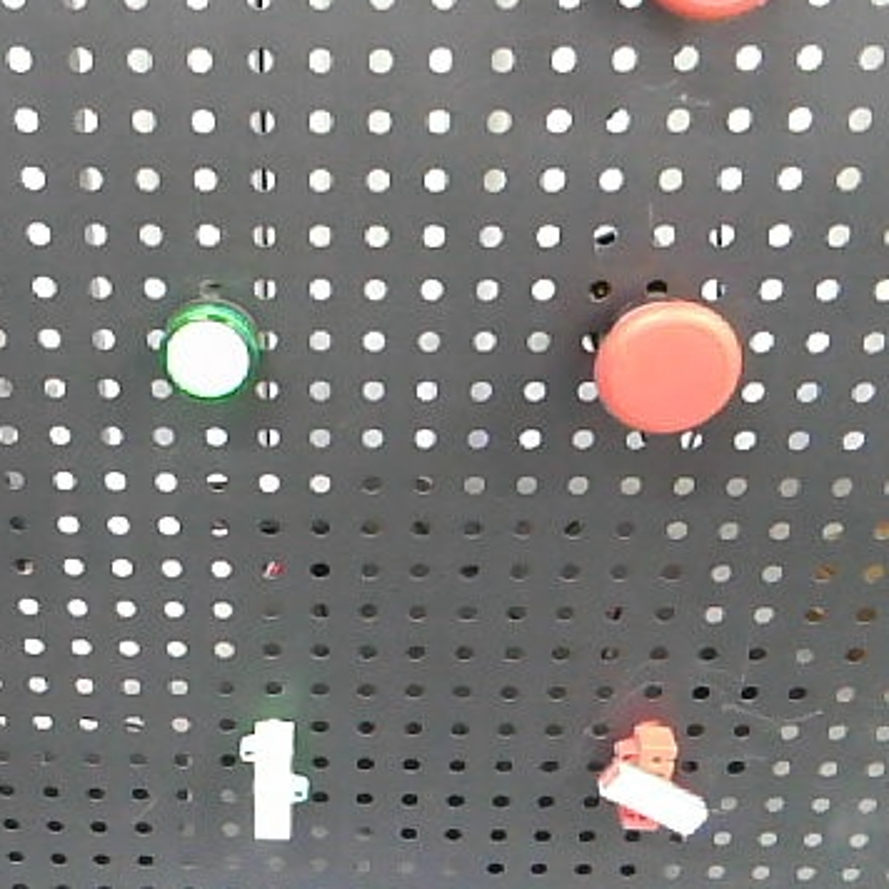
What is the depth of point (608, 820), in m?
0.438
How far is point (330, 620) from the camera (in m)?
0.400
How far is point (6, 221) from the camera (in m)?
0.343
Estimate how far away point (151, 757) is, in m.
0.428
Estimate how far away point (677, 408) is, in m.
0.338
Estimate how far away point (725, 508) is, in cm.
37.9
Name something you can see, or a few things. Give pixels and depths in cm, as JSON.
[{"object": "black perforated pegboard panel", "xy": [153, 453], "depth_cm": 37.5}, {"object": "green illuminated push button", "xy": [211, 350], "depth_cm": 34.6}]
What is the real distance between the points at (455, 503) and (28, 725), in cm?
16.9
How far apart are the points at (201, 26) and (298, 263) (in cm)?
6.9
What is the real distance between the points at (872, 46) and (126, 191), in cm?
20.1
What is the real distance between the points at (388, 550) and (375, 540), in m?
0.005
